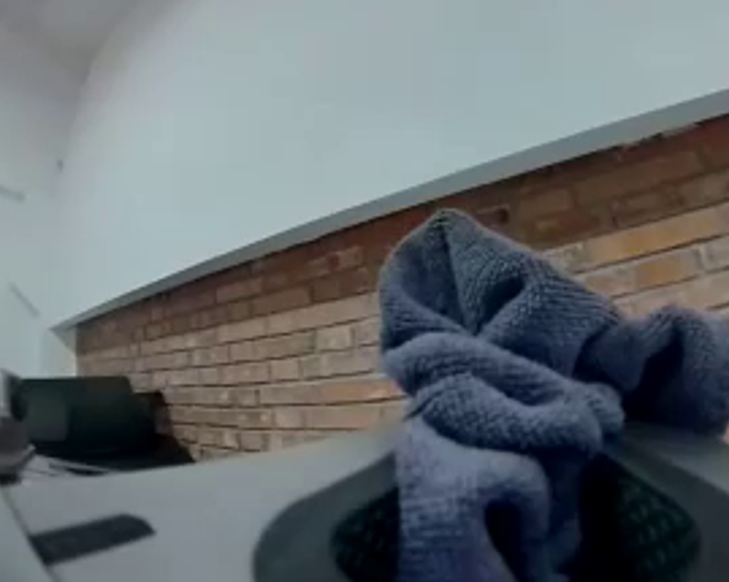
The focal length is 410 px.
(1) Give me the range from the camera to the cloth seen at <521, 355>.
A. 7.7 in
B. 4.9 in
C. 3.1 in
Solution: C
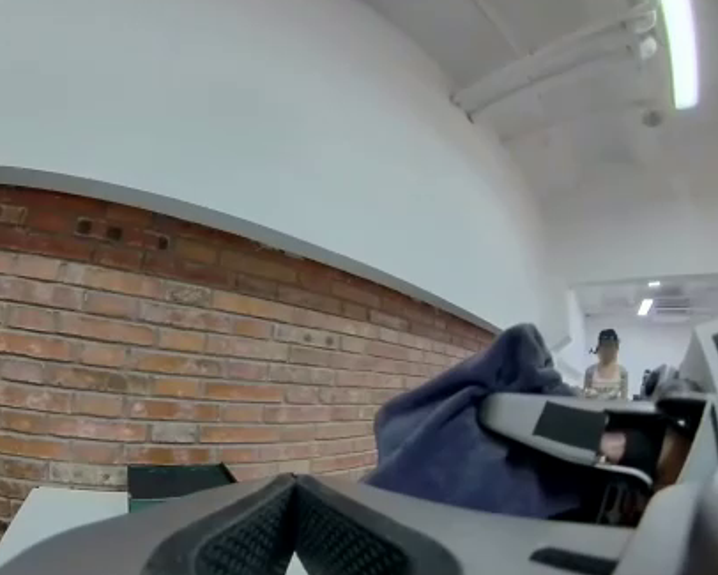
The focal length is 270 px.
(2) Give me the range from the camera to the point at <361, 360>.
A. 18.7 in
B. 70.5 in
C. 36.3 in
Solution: C
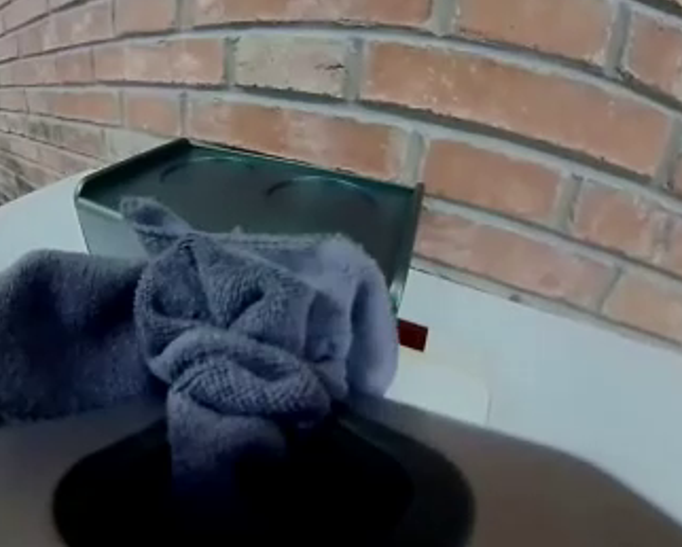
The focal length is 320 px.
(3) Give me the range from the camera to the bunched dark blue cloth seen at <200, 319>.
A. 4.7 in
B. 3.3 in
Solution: B
